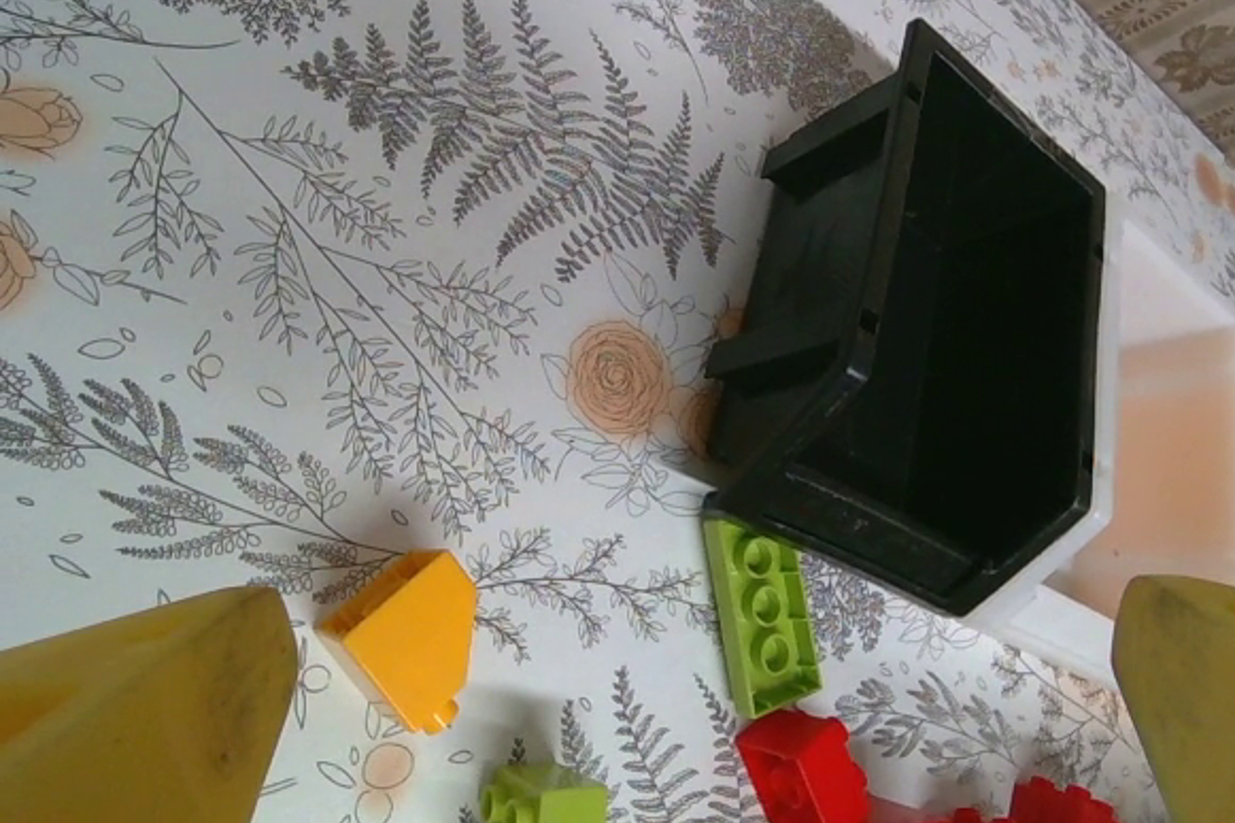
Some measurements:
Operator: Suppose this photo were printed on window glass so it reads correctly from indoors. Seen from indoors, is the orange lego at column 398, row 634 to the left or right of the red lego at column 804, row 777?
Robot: left
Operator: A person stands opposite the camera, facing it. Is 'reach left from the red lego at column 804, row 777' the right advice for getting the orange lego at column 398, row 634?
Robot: no
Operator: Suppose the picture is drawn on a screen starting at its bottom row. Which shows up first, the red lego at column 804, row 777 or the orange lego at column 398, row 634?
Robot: the red lego
